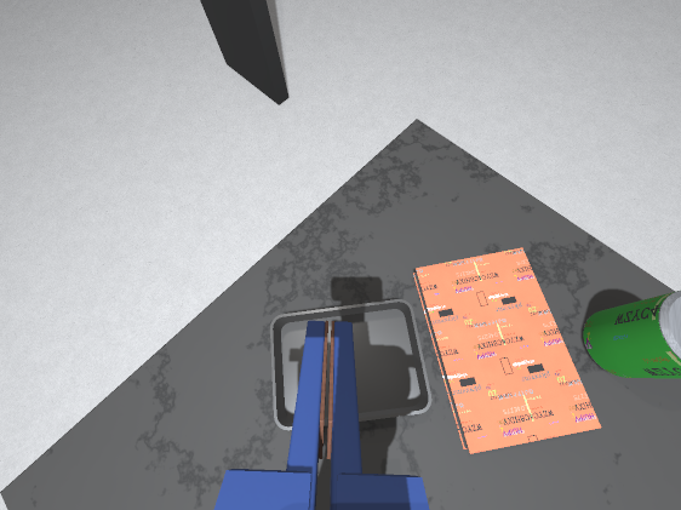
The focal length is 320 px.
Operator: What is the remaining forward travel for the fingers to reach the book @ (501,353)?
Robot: 7.8 inches.
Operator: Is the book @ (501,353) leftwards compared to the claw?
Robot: No.
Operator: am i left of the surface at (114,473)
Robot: No.
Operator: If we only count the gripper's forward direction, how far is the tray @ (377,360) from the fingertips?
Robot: 8.3 inches.
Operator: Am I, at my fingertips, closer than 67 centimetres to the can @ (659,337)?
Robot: Yes.
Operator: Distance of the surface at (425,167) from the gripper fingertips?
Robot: 16.4 inches.
